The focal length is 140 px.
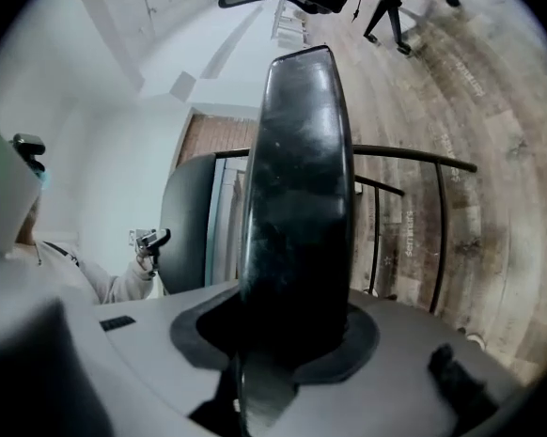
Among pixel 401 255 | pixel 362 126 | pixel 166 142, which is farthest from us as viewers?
pixel 166 142

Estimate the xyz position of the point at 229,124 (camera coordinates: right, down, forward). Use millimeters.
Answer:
(-513, -1093, 1420)

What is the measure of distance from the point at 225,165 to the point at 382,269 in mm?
851

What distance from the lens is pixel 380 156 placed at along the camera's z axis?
23.28 inches

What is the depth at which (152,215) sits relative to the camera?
3.685 ft

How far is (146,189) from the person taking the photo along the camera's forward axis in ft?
3.66

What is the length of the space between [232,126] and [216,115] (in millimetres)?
259

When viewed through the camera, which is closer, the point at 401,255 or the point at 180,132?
the point at 401,255

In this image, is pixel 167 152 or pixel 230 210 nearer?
pixel 230 210

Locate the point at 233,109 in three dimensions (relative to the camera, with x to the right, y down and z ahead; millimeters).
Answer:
(-450, -1213, 1301)

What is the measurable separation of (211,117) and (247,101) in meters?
0.48

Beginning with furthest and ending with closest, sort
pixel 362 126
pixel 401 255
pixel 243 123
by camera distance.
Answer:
pixel 243 123
pixel 362 126
pixel 401 255

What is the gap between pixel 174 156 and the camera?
3.911 feet

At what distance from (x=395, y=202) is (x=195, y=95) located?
2064 mm

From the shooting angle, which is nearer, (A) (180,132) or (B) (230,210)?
(B) (230,210)

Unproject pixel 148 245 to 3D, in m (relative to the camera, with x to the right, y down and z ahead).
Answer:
(-0.411, 0.096, 0.380)

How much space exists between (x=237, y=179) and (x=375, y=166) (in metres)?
0.71

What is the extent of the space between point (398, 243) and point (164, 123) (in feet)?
7.22

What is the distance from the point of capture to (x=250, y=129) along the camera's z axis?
4.791 ft

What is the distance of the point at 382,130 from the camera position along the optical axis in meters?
0.56

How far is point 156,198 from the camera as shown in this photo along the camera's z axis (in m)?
1.13

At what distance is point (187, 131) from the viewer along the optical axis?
1.33 meters

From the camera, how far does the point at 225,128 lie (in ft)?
4.62
